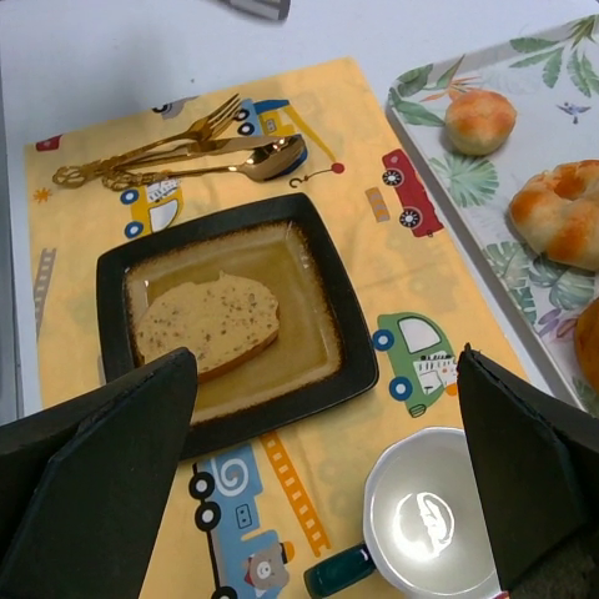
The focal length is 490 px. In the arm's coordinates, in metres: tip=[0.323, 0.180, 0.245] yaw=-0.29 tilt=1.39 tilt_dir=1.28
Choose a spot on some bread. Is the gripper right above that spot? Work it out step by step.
Bread: pixel (580, 212)
Spot straight below the gripper: (340, 482)
Gap right in the image ≈ 0.189 m
Gap up in the image ≈ 0.195 m
Image right, in the arm's axes = (cos(yaw), sin(yaw)) = (cos(-0.29), sin(-0.29)) = (0.958, -0.286)
Image up, in the arm's axes = (-sin(yaw), cos(yaw)) = (0.286, 0.958)
Move = gap right × image right + gap up × image up = 0.189 × (0.958, -0.286) + 0.195 × (0.286, 0.958) = (0.237, 0.133) m
New position = tip + move = (0.323, 0.180) + (0.237, 0.133) = (0.560, 0.313) m
Distance to move = √(0.237² + 0.133²) = 0.272 m
Lined up (within 0.02 m)? 0.272 ≥ 0.02, so no
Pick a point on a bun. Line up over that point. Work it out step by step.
Bun: pixel (481, 117)
Spot straight below the gripper: (340, 482)
Gap right in the image ≈ 0.126 m
Gap up in the image ≈ 0.311 m
Image right, in the arm's axes = (cos(yaw), sin(yaw)) = (cos(-0.29), sin(-0.29)) = (0.958, -0.286)
Image up, in the arm's axes = (-sin(yaw), cos(yaw)) = (0.286, 0.958)
Move = gap right × image right + gap up × image up = 0.126 × (0.958, -0.286) + 0.311 × (0.286, 0.958) = (0.210, 0.262) m
New position = tip + move = (0.323, 0.180) + (0.210, 0.262) = (0.533, 0.442) m
Distance to move = √(0.210² + 0.262²) = 0.336 m
Lined up already (within 0.02 m)? 0.336 ≥ 0.02, so no
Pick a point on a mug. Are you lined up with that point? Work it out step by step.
Mug: pixel (426, 535)
Spot straight below the gripper: (340, 482)
Gap right in the image ≈ 0.057 m
Gap up in the image ≈ -0.035 m
Image right, in the arm's axes = (cos(yaw), sin(yaw)) = (cos(-0.29), sin(-0.29)) = (0.958, -0.286)
Image up, in the arm's axes = (-sin(yaw), cos(yaw)) = (0.286, 0.958)
Move = gap right × image right + gap up × image up = 0.057 × (0.958, -0.286) + (-0.035) × (0.286, 0.958) = (0.045, -0.050) m
New position = tip + move = (0.323, 0.180) + (0.045, -0.050) = (0.368, 0.130) m
Distance to move = √(0.045² + (-0.050)²) = 0.067 m
Lined up (within 0.02 m)? 0.067 ≥ 0.02, so no
